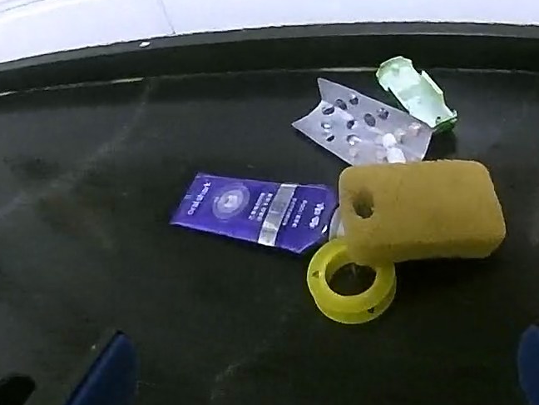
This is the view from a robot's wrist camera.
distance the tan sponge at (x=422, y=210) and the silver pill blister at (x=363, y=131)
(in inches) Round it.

5 inches

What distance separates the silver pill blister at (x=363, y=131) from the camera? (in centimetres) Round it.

41 centimetres

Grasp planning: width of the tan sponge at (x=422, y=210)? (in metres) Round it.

0.06 metres

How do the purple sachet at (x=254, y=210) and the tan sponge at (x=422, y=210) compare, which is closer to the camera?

the tan sponge

